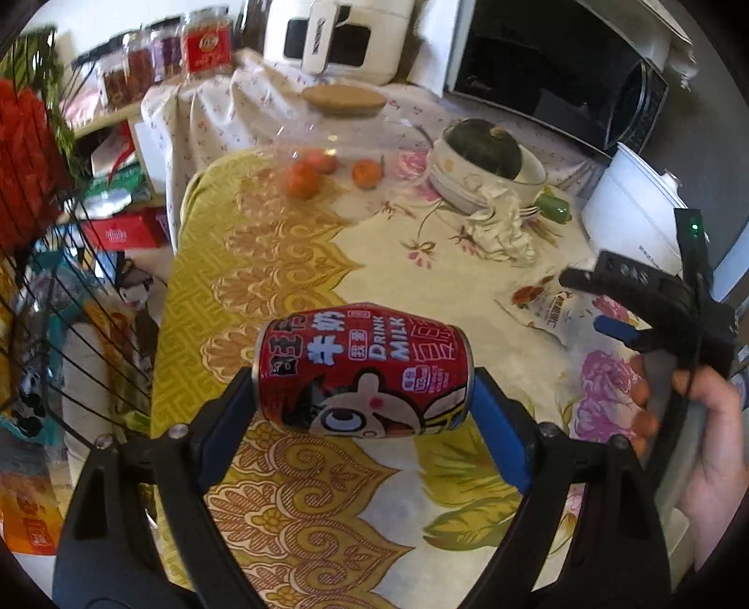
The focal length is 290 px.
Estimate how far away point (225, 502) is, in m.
0.13
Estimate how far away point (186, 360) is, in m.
0.18
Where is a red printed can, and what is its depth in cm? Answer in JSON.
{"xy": [365, 368], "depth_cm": 10.2}
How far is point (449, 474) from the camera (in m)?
0.16
